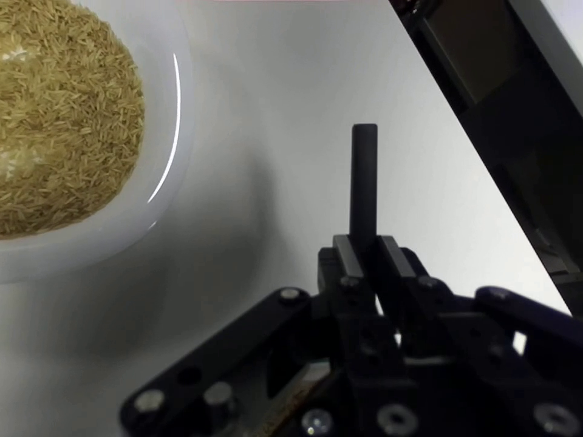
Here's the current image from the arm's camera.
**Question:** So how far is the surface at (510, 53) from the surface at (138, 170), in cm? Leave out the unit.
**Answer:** 57.0

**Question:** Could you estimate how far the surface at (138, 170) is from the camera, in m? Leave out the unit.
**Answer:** 0.247

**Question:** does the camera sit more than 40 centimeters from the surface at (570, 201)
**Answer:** Yep

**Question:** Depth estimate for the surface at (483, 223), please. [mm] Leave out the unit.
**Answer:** 310

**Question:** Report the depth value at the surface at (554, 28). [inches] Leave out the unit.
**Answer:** 13.9

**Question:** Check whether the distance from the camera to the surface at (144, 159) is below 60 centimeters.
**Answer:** Yep

